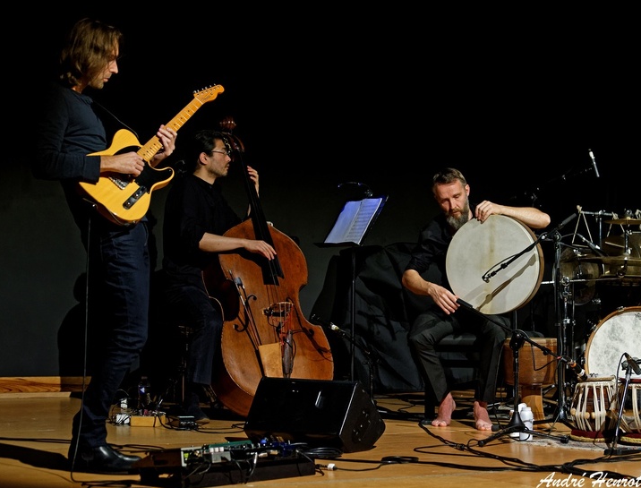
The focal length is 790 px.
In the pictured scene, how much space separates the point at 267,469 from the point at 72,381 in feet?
10.6

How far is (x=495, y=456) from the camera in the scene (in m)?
3.14

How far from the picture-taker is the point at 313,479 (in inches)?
103

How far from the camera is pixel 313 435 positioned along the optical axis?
304 cm

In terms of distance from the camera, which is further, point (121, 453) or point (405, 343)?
point (405, 343)

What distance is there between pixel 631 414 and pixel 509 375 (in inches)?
25.5

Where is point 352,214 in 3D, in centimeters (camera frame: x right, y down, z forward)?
(19, -18, 485)

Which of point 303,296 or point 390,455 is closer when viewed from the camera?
point 390,455

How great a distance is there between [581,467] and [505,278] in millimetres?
1436

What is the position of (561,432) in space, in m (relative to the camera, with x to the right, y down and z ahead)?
(1.18, 0.92, 3.89)

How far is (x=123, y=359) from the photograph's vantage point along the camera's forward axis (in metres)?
2.76

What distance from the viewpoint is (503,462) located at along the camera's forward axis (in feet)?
9.84

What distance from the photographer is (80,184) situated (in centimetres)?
270

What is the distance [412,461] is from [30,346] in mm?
3320

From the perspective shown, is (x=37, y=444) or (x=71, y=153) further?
(x=37, y=444)

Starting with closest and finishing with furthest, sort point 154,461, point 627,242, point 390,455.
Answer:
point 154,461 → point 390,455 → point 627,242

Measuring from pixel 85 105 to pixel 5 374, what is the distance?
3.08 m

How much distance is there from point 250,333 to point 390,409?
4.14 feet

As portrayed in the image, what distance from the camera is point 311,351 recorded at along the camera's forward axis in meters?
4.24

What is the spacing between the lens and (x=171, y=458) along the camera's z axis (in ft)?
8.11

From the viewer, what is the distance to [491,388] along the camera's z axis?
4.14 m

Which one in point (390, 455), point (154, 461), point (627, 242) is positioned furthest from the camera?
point (627, 242)

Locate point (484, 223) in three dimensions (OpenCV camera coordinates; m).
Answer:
(0.89, -0.11, 4.30)
